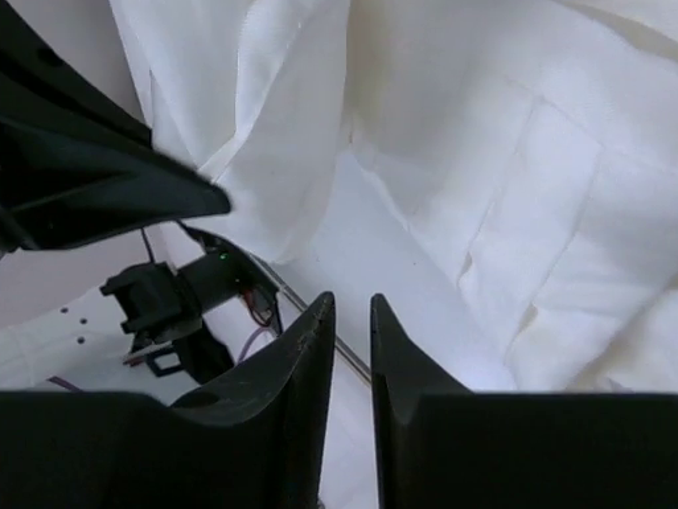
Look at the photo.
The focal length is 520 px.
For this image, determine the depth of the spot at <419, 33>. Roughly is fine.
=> The range from the camera to the spot at <419, 33> is 0.23 metres.
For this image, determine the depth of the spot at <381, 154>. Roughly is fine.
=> The range from the camera to the spot at <381, 154> is 0.31 metres.
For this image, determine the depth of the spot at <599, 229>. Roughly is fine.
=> The range from the camera to the spot at <599, 229> is 0.21 metres.
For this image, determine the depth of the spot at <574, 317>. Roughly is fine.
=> The range from the camera to the spot at <574, 317> is 0.24 metres.
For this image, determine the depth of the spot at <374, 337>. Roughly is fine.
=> The range from the camera to the spot at <374, 337> is 0.11 metres.
